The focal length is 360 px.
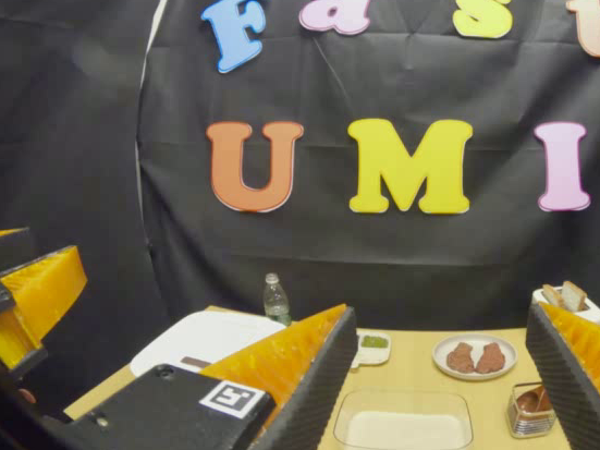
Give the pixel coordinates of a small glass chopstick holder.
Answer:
(530,410)

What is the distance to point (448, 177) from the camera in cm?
93.3

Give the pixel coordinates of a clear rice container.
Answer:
(402, 440)

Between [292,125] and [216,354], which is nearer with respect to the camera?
[216,354]

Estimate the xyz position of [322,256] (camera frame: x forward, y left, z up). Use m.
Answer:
(1.084, -0.067, -0.109)

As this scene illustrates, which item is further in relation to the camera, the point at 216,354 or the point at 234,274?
the point at 234,274

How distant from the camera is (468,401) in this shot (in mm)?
579

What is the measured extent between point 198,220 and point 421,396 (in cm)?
83.1

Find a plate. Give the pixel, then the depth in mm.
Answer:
(474, 356), 725 mm

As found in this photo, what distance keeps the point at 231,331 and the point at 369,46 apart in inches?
36.84

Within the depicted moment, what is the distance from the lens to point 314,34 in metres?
0.950

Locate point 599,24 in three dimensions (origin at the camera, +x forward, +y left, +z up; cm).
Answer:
(66.4, -94.7, 77.1)

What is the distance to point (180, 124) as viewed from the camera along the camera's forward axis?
103.0 cm

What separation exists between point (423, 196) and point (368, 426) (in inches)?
28.47

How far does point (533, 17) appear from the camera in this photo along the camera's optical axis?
75.5cm

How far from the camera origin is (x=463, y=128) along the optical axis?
0.893 m

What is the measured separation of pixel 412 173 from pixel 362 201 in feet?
0.567

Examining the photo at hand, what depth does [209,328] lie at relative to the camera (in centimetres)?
64.2

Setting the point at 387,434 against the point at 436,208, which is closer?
the point at 387,434

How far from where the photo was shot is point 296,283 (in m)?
1.123
